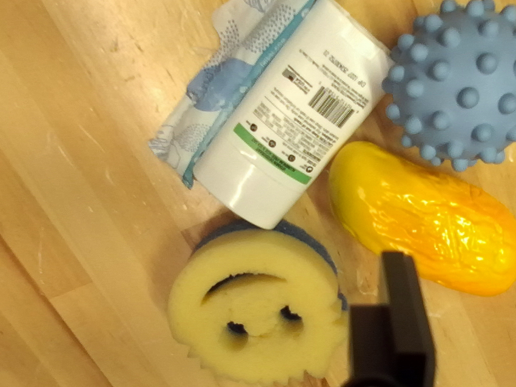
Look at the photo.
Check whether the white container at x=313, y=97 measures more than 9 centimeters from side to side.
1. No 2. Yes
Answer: 1. No
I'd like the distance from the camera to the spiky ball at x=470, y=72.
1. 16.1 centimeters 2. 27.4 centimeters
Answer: 2. 27.4 centimeters
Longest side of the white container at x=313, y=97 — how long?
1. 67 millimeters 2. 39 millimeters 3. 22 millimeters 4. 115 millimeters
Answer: 4. 115 millimeters
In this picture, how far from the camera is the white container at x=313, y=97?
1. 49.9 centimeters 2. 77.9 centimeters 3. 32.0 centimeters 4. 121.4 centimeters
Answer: 3. 32.0 centimeters
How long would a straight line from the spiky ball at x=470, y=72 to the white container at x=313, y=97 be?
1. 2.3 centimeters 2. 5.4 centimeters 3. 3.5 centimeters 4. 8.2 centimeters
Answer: 4. 8.2 centimeters
